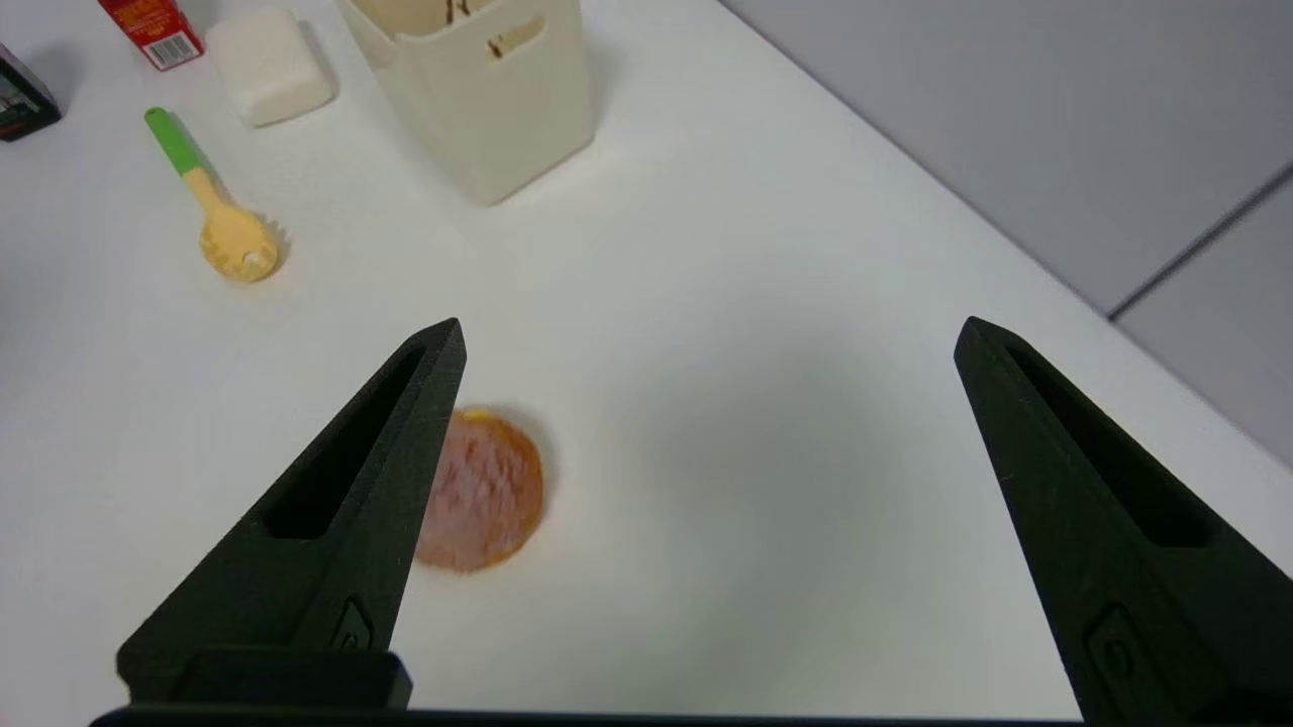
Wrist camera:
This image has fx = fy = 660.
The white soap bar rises 2.8 centimeters from the table.
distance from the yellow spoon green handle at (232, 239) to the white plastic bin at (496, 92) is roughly 18.3 centimeters
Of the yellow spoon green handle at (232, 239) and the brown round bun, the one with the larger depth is the yellow spoon green handle.
